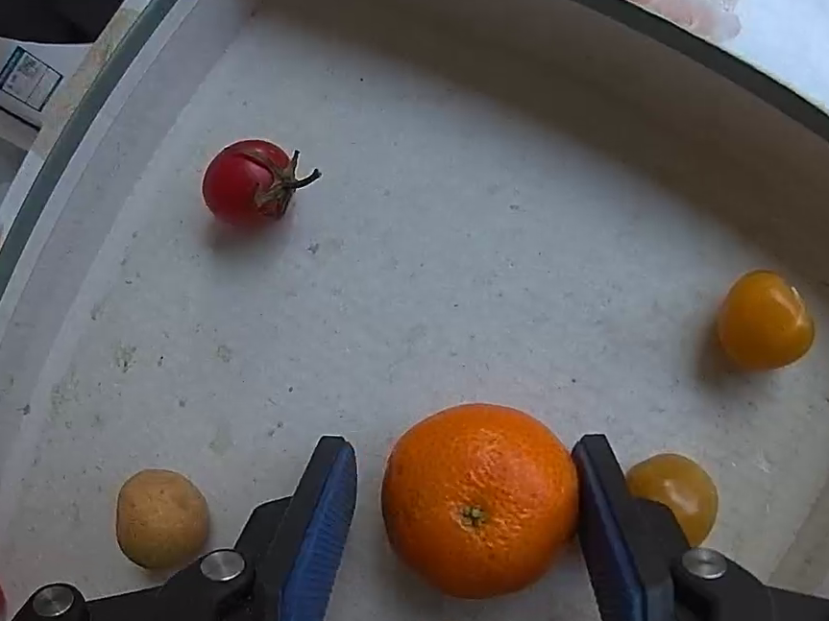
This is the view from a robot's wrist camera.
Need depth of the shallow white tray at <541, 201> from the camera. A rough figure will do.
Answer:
It's 14 centimeters away.
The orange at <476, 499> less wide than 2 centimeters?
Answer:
No
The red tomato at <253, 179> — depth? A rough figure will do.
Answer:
Around 13 centimeters.
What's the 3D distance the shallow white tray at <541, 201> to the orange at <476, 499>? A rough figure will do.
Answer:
That's roughly 7 centimeters.
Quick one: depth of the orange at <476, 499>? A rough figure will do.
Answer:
That's 10 centimeters.
